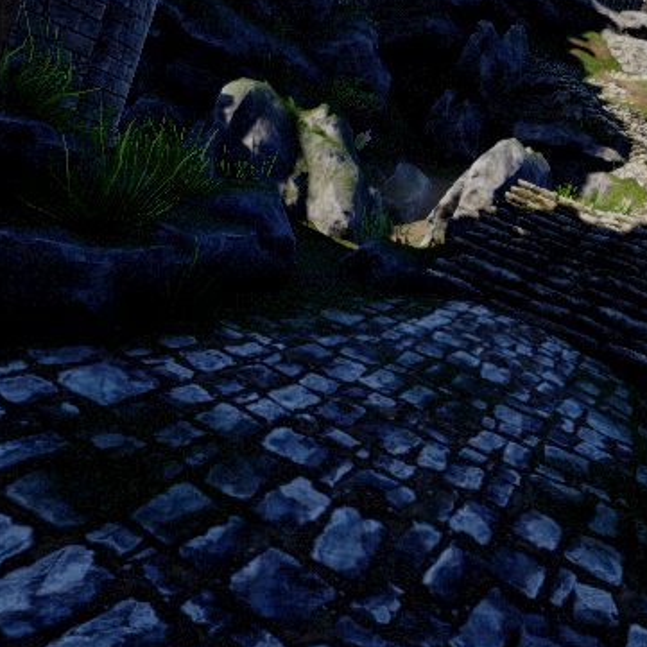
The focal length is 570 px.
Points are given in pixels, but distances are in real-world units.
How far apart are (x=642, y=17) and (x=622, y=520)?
35208 mm

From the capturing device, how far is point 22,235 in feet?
12.5

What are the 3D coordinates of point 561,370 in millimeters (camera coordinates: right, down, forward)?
(2518, 489, 5859)

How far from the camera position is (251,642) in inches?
92.9

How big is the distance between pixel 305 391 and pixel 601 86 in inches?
990

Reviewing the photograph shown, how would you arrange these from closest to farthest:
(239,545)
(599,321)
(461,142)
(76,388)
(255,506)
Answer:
(239,545) → (255,506) → (76,388) → (599,321) → (461,142)

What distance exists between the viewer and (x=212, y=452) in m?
3.37

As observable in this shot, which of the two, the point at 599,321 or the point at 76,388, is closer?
the point at 76,388

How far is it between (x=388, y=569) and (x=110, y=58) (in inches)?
240

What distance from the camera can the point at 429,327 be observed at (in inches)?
244

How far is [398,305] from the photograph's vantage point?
22.4 ft

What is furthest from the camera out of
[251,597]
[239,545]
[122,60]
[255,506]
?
[122,60]

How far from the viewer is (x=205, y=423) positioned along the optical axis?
11.8 feet

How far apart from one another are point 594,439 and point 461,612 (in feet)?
7.68

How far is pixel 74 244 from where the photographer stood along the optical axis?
3867 mm

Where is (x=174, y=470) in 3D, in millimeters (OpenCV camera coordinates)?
(-699, 692, 3150)

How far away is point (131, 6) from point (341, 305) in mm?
4122

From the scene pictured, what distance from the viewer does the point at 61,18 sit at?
18.1 feet

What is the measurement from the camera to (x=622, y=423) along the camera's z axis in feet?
16.5

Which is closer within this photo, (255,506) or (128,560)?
(128,560)

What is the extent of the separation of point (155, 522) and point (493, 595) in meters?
1.60

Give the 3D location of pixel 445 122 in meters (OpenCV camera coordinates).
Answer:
(5.04, -8.36, 22.47)

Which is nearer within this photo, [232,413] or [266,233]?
[232,413]
